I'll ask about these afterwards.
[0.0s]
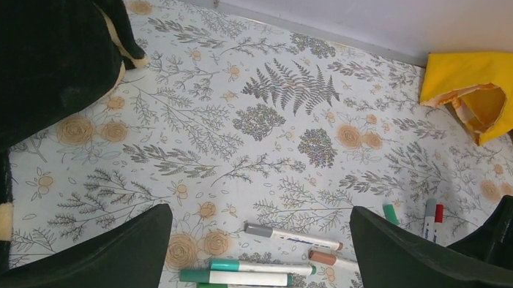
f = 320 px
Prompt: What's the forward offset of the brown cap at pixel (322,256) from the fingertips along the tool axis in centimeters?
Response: 8.3cm.

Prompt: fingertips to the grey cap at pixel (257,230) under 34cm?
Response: Yes.

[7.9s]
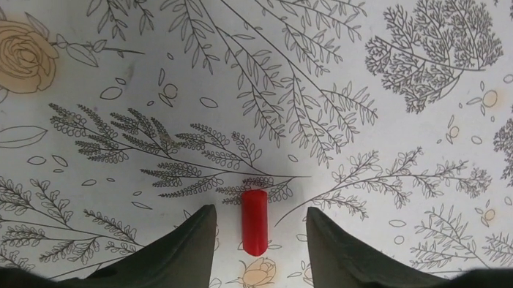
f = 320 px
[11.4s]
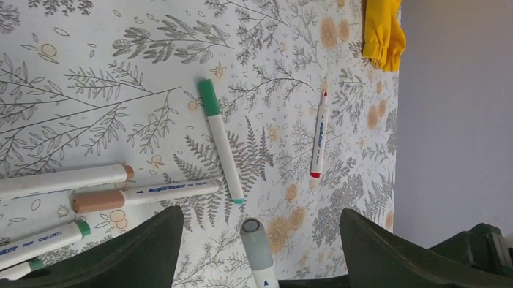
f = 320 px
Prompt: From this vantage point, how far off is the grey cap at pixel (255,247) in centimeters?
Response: 16.2cm.

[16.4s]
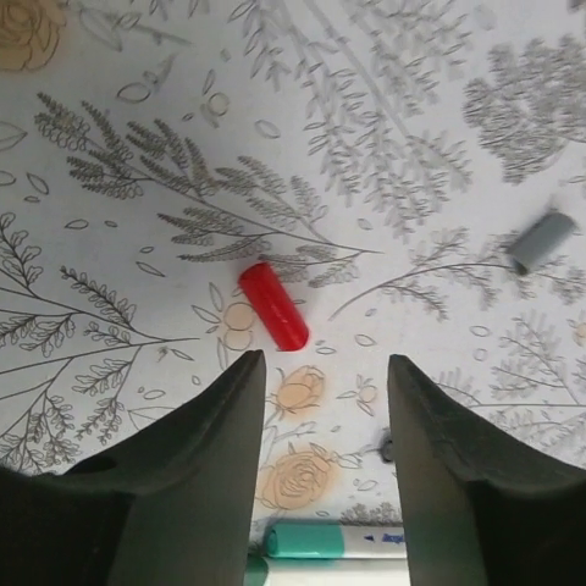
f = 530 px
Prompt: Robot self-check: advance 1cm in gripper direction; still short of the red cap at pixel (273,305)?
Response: Yes.

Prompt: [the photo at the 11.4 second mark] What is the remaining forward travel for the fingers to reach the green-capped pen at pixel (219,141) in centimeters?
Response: 12.6cm.

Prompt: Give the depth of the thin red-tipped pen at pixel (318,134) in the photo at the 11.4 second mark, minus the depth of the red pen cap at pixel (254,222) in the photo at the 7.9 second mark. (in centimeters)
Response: 25.8cm.

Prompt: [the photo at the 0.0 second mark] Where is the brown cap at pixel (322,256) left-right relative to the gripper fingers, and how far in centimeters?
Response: Right by 6.7cm.

